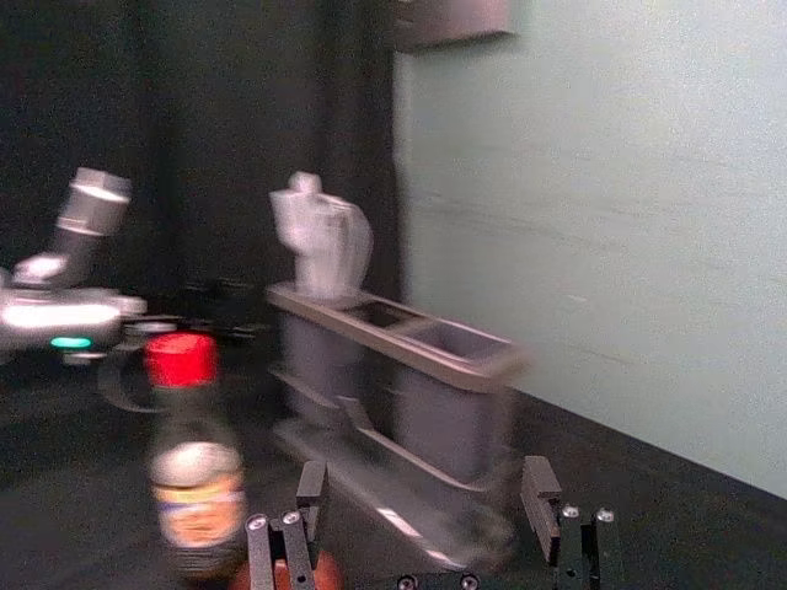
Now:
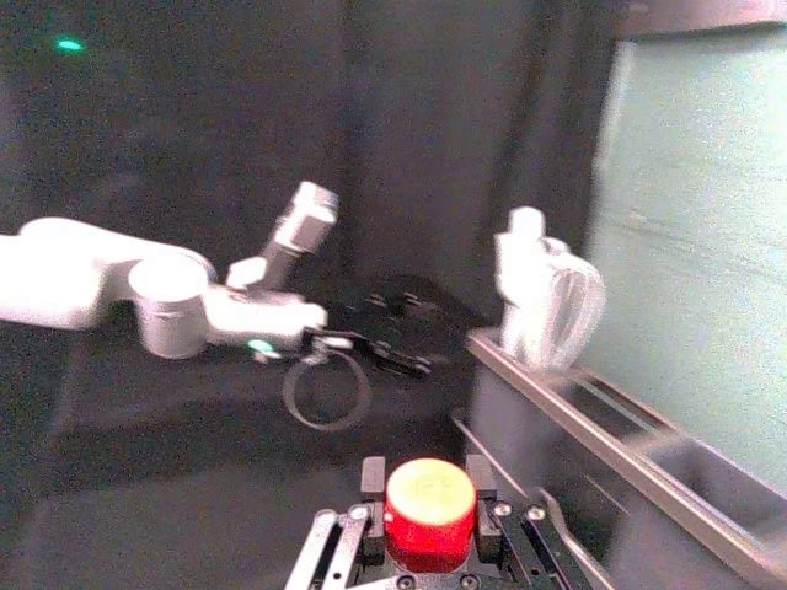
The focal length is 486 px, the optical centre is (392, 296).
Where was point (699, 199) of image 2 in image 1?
[480, 177]
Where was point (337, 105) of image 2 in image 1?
[139, 111]
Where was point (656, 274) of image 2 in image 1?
[460, 246]
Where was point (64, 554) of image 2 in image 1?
out of view
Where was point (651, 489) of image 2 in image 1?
[404, 355]
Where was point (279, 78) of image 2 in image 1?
[68, 84]
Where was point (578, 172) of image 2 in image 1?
[384, 165]
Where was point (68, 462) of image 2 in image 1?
out of view
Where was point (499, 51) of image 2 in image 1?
[296, 58]
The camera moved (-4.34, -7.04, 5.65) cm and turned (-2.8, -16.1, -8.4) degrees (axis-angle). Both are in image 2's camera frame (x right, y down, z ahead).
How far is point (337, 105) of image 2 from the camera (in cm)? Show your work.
Same point in image 1: (139, 111)
Lens distortion: small
With the camera's turn undone = (139, 111) rotated by (2.8, 16.1, 8.4) degrees = (319, 78)
Disparity in y = 78 - 105 = -27 px
Pixels from centre = 78 - 296 = -218 px
Depth = (focal length × move down - pixels from centre × move ahead) / disparity = (486 × (-7.04) - (-218) × 5.65) / (-27) = (-3421.44 - (-1231.7)) / (-27) = -2189.74 / (-27) = 81.1 cm
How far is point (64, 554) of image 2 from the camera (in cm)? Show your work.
Same point in image 1: out of view, so can't triangulate
Estimated depth ≈ 35.7 cm
